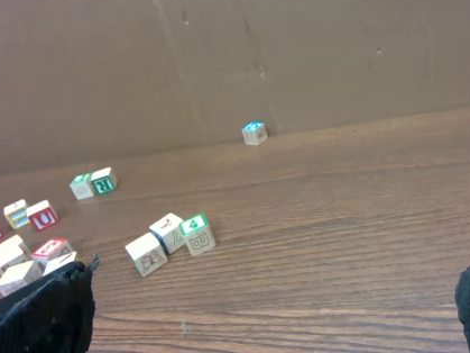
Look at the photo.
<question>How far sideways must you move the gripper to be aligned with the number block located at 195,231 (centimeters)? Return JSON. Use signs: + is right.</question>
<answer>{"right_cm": -9.8}</answer>
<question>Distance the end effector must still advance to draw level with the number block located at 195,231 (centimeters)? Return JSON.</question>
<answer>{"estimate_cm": 25.0}</answer>
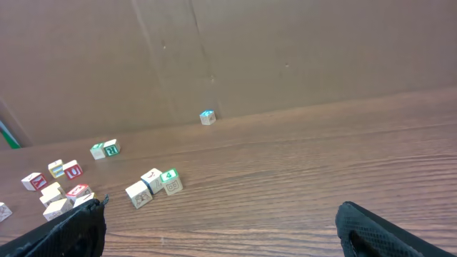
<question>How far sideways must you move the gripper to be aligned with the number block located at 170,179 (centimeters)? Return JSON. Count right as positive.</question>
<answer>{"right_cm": -9.8}</answer>
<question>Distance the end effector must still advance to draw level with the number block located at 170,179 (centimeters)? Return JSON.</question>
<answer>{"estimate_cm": 25.0}</answer>
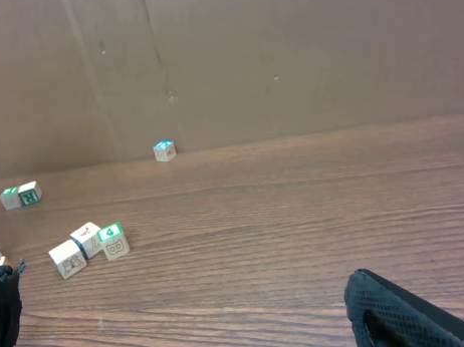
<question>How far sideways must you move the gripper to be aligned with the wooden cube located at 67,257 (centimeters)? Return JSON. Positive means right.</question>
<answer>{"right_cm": -14.7}</answer>
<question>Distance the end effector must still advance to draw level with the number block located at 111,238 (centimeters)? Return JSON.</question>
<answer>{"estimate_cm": 25.0}</answer>
